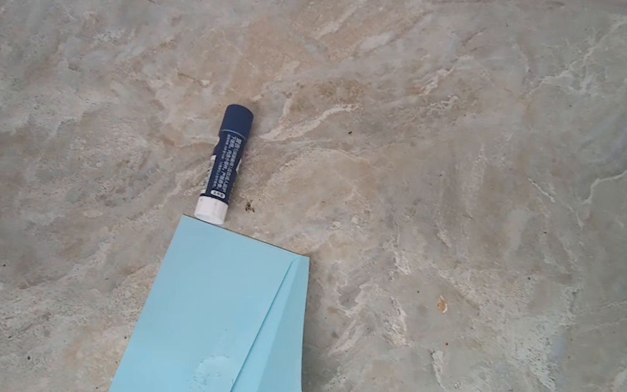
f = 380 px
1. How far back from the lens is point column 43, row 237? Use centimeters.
33.0
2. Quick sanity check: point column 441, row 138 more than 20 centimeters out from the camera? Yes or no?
yes
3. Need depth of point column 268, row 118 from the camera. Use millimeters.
355
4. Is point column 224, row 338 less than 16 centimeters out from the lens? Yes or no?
no
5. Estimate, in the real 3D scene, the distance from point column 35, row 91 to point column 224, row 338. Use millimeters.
304
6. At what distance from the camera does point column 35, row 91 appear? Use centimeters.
37.9
